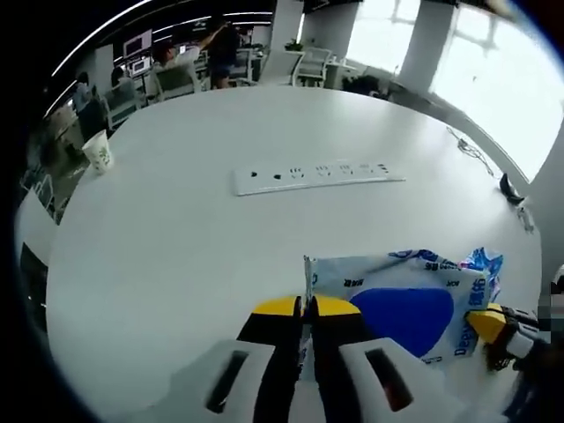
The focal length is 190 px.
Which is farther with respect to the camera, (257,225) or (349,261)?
(257,225)

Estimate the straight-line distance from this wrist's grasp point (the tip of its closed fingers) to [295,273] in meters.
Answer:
0.053

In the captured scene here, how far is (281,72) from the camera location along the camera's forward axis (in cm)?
141.9

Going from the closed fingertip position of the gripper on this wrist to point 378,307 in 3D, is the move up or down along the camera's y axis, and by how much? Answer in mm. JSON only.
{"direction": "down", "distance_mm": 21}

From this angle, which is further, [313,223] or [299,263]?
[313,223]

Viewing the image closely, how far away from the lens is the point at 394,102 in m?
1.923

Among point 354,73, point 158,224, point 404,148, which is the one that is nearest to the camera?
point 158,224

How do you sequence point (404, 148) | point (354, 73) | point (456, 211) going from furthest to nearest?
1. point (354, 73)
2. point (404, 148)
3. point (456, 211)

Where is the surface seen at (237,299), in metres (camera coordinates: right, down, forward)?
(-0.057, 0.075, 0.152)

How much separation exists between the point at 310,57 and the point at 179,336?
10.326 ft

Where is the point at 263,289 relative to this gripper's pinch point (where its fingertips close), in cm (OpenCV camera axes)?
(-3.1, 1.7, 3.8)

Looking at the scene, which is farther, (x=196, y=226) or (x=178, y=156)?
(x=178, y=156)

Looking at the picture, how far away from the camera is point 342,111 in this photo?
18.96 inches

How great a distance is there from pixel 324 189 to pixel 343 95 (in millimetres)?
607

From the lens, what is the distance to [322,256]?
19.2cm

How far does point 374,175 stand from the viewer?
29.5 centimetres

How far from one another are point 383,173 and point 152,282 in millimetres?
378

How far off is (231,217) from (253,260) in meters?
0.061

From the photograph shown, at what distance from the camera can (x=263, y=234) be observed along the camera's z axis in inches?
7.80

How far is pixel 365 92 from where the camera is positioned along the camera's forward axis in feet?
5.982

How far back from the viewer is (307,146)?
0.318 meters

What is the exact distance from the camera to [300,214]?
222mm

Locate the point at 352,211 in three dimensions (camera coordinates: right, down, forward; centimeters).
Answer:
(7.0, -0.6, 23.7)

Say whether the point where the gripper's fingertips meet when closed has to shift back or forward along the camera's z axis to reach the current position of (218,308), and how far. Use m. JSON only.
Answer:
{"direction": "forward", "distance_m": 0.019}

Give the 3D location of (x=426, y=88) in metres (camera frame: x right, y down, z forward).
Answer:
(1.706, -1.718, 1.600)

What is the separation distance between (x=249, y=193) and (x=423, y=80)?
287.6cm

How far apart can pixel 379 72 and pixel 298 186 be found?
2.717m
